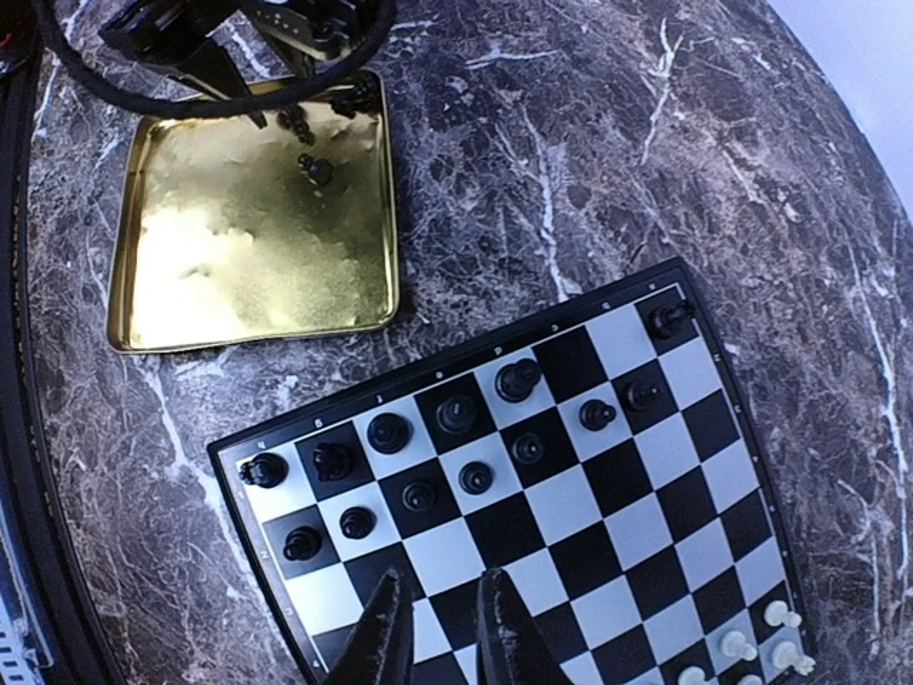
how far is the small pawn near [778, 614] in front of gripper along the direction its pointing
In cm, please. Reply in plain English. Depth-wise, along the approach, the small pawn near [778, 614] lies in front of the fingers by 5.9 cm.
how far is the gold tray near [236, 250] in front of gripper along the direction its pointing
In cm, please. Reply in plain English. Depth-wise, along the approach, the gold tray near [236, 250] lies in front of the fingers by 19.8 cm.
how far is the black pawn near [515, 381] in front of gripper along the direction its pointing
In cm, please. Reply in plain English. Depth-wise, along the approach, the black pawn near [515, 381] lies in front of the fingers by 13.6 cm.
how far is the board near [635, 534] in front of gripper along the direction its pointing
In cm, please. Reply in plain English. Depth-wise, along the approach, the board near [635, 534] lies in front of the fingers by 9.8 cm.
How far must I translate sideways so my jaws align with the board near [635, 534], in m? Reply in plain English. To line the gripper up with the board near [635, 534], it needs to move 0.097 m to the right.
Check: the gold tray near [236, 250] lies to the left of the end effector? yes
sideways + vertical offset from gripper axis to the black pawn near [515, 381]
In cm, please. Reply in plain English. To line the gripper up with the black pawn near [515, 381] in its own frame, it should move 3.3 cm to the right and 2.7 cm down.
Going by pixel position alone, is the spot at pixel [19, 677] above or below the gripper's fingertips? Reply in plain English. In the image, the spot at pixel [19, 677] is below the gripper's fingertips.
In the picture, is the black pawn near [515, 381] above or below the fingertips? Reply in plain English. The black pawn near [515, 381] appears above the fingertips in the picture.
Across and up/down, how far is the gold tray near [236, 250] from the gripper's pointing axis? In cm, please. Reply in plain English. In the tool frame, pointing the fingers straight at the gold tray near [236, 250] calls for a shift of 12.1 cm to the left and 2.2 cm up.
